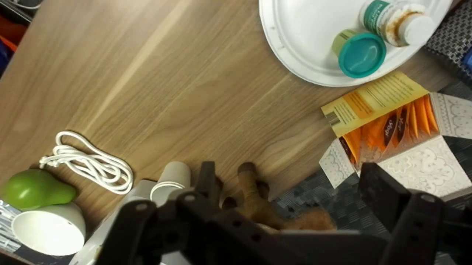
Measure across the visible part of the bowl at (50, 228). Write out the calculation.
True span ≈ 12.2 cm
Opposite edges: (15, 236), (85, 227)
Span in pixels = √((85 − 15)² + (236 − 227)²) = 71 px
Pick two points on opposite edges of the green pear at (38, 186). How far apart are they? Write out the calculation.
True span ≈ 6.6 cm
Opposite edges: (35, 168), (42, 207)
Span in pixels = √((42 − 35)² + (207 − 168)²) = 40 px
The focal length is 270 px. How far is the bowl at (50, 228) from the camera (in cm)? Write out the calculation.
Depth = focal length × true span / span in pixels = 270 × 12.2 / 71 = 46.4 cm
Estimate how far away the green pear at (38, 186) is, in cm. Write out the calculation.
Depth = focal length × true span / span in pixels = 270 × 6.6 / 40 = 44.5 cm
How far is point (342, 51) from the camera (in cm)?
30.6
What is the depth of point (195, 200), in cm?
11.4
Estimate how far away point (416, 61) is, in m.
0.366
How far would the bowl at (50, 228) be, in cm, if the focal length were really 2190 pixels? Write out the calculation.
Depth = focal length × true span / span in pixels = 2190 × 12.2 / 71 = 376.3 cm
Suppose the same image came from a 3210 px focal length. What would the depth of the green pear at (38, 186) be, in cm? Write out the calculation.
Depth = focal length × true span / span in pixels = 3210 × 6.6 / 40 = 529.6 cm
